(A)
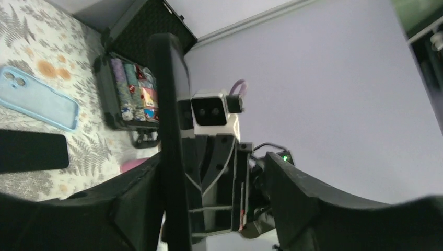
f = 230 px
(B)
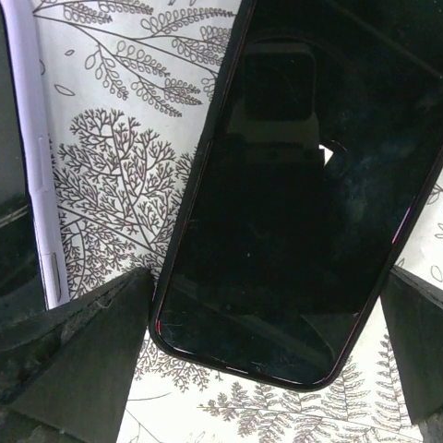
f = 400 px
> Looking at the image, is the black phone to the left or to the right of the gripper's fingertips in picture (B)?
Right.
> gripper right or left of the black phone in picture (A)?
Right.
